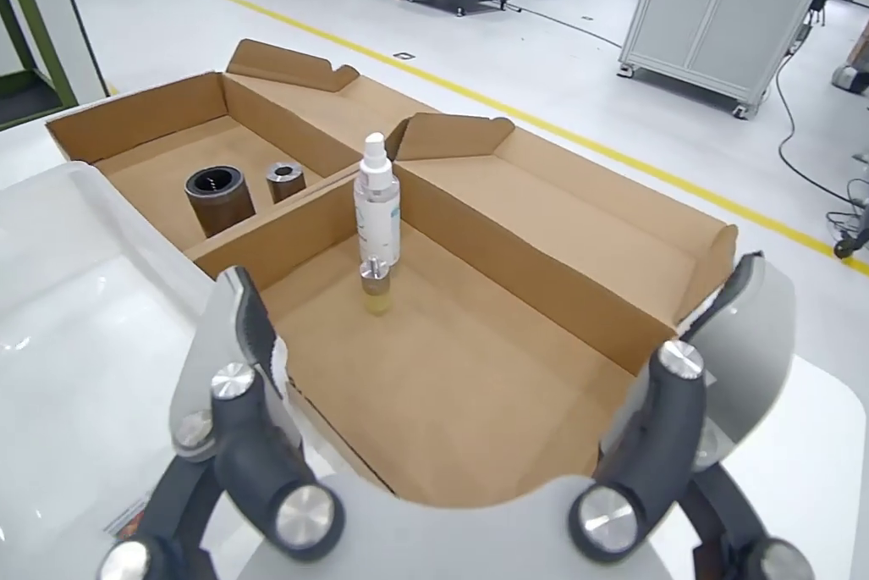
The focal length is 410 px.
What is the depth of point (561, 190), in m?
0.550
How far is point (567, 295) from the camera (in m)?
0.365
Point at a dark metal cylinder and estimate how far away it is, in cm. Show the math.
Position in the image: (220, 199)
Opposite edges: (193, 209), (245, 183)
Apparent span = √((245 − 193)² + (209 − 183)²) = 58 px
True span ≈ 5.2 cm
Distance = focal length × true span ÷ apparent span = 410 × 5.2 ÷ 58 = 36.8 cm
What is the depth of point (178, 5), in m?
2.936
